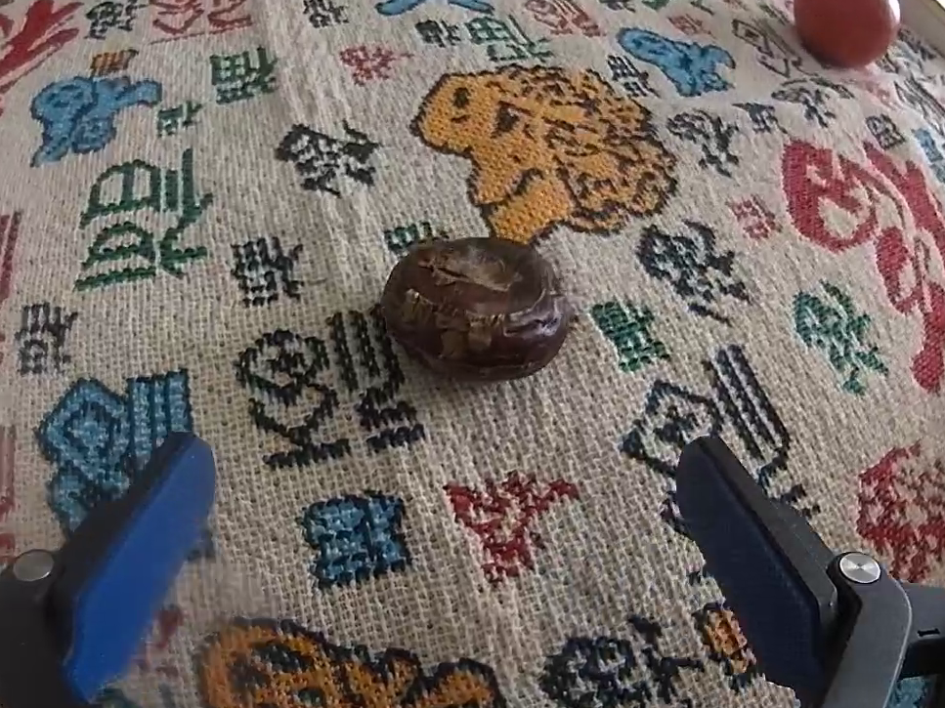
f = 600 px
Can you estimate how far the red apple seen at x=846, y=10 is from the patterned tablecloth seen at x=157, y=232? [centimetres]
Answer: About 34.8 centimetres apart.
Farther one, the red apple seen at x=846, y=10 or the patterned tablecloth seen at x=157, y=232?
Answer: The red apple sits farther back.
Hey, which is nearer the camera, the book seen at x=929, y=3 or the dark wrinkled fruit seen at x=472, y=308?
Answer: Pretty sure it's the dark wrinkled fruit.
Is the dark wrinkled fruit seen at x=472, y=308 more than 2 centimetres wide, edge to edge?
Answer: Yes.
